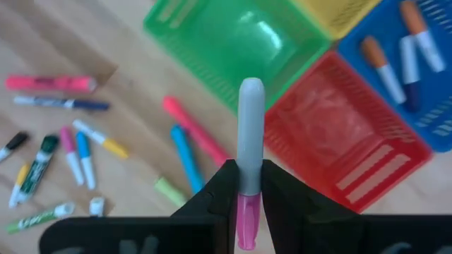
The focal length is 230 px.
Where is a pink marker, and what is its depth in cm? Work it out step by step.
Location: (66, 135)
Edge pixels: (63, 127), (79, 185)
Span in the image = √((79 - 63)² + (185 - 127)²) = 60 px
Actual span ≈ 8.8 cm
Distance from the camera = focal length × actual span / span in the image = 230 × 8.8 / 60 = 33.7 cm
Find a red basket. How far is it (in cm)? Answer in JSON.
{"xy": [337, 136], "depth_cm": 28.8}
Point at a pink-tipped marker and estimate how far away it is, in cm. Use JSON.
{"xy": [206, 142], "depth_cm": 29.3}
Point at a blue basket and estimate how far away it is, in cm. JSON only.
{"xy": [382, 25], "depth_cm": 25.2}
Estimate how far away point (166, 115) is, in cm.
30.7
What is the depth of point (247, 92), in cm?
9.0
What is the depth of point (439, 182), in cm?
28.9
